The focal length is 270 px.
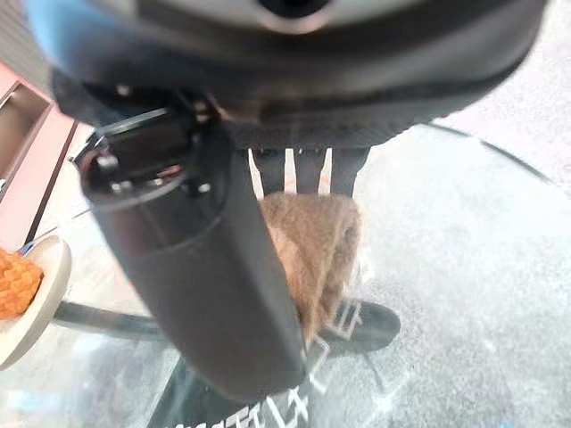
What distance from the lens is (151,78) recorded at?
0.145ft

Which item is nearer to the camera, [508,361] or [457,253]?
[508,361]

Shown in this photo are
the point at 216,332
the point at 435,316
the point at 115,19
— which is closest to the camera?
the point at 115,19

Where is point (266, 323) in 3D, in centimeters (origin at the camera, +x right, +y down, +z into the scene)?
(-0.4, 2.5, 6.7)

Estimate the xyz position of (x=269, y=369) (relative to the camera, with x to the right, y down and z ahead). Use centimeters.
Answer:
(-0.4, 4.1, 7.5)

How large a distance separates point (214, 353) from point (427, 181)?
577 mm

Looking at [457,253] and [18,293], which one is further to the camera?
[457,253]

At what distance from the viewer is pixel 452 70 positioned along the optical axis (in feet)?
0.158

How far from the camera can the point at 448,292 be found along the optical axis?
433mm

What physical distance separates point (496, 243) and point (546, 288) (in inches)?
3.42

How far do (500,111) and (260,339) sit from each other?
685 mm

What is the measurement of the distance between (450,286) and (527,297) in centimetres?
9.7

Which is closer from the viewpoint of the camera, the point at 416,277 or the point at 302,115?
the point at 302,115

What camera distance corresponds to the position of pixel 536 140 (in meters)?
0.468

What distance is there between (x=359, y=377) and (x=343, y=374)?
2.7 cm

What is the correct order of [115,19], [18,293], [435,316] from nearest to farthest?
1. [115,19]
2. [18,293]
3. [435,316]

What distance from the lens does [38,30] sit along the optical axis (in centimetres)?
3.8

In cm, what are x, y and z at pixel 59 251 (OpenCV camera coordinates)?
(-29.5, 3.8, 35.1)

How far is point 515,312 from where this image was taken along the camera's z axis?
1.249 feet

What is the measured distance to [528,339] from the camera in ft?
1.181

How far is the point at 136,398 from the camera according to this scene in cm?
66.2

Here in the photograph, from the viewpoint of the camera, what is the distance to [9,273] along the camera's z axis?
0.331 m

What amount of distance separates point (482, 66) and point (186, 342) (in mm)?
83
